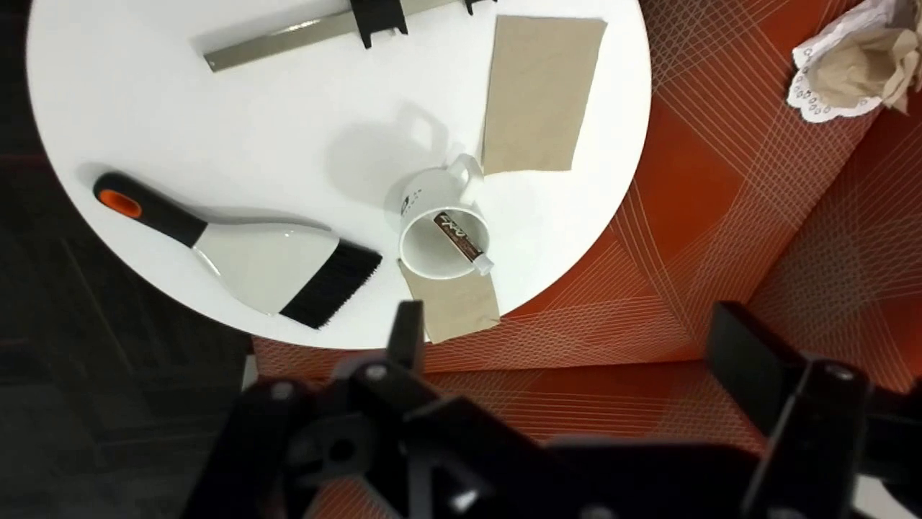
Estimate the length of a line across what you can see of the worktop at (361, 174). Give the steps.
True size ≈ 60.5 cm
Endpoints: (56, 174), (633, 174)
Size in the image = 633 - 56 = 577 px
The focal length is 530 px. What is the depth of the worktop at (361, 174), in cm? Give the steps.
Distance = focal length × true size / size in the image = 530 × 60.5 / 577 = 55.6 cm
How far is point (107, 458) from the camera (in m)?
1.74
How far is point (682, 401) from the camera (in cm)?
133.5
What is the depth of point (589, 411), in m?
1.27
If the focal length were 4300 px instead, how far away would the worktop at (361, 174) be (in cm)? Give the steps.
Distance = focal length × true size / size in the image = 4300 × 60.5 / 577 = 450.9 cm
